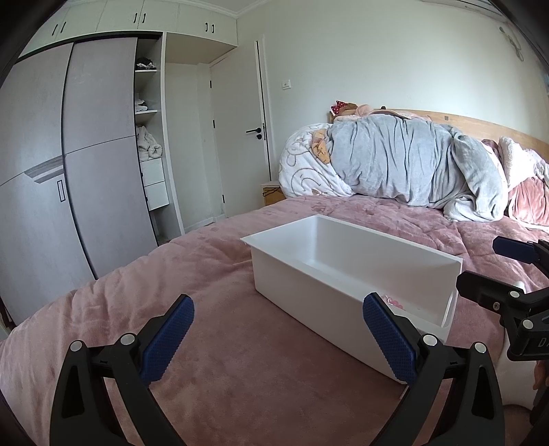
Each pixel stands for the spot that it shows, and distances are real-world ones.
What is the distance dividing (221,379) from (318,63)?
6.367ft

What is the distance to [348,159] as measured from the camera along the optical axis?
2.694 feet

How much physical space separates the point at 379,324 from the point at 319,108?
5.746 feet

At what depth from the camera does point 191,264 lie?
391mm

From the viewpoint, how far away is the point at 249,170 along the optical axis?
211.6cm

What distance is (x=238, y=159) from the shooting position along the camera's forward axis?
2.153 meters

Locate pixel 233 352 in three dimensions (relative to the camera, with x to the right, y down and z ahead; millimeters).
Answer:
(-53, 142, 228)

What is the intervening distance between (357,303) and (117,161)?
1633 mm

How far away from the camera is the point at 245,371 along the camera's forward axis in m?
0.203

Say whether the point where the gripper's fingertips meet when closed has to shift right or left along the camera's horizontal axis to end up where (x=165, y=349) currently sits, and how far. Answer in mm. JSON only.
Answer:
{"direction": "left", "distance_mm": 48}

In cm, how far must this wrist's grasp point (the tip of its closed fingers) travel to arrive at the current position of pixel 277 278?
15.4

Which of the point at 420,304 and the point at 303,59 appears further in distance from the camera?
the point at 303,59

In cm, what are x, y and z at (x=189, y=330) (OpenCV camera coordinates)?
(-12.3, 13.2, 25.9)

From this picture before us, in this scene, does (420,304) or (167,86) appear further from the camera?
(167,86)

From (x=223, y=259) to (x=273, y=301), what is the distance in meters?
0.160

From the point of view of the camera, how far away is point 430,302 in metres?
0.256

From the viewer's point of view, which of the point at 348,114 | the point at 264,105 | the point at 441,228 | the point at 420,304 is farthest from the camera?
the point at 264,105

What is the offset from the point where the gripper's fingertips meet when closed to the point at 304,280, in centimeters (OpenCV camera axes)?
(3.2, 1.5, 10.4)

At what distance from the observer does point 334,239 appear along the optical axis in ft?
1.276

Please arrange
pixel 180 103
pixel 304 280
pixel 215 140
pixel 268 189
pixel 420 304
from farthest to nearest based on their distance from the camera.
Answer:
pixel 215 140 → pixel 180 103 → pixel 268 189 → pixel 420 304 → pixel 304 280

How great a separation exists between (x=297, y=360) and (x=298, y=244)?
0.737 ft

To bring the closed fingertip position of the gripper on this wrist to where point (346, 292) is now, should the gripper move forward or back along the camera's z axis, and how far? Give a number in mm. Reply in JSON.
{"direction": "forward", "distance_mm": 55}

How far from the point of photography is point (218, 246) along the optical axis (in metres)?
0.459

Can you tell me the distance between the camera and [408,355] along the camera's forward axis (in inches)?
2.33

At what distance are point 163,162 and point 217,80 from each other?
4.415ft

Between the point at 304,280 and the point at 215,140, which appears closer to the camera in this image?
the point at 304,280

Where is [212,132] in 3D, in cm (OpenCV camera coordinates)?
(-77.2, -126.4, 225.4)
